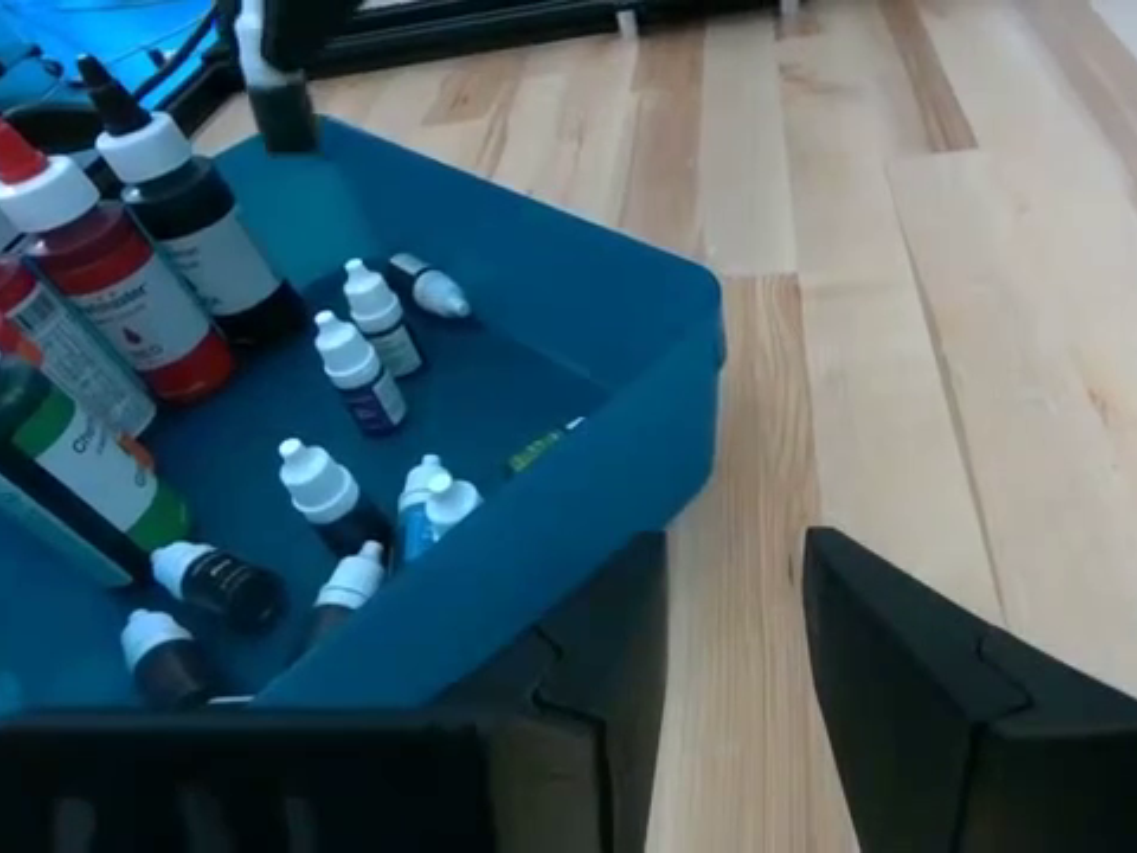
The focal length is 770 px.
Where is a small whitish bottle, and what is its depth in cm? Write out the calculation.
Pixel: (377, 318)
Endpoints: (346, 263), (413, 370)
Span in pixels = sqrt((413 - 346)^2 + (370 - 263)^2) = 126 px
Physical span: about 4.6 cm
Depth = focal length * physical span / span in pixels = 770 * 4.6 / 126 = 28.1 cm
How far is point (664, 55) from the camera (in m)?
0.48
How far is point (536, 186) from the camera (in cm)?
39.6
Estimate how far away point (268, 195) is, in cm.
33.9
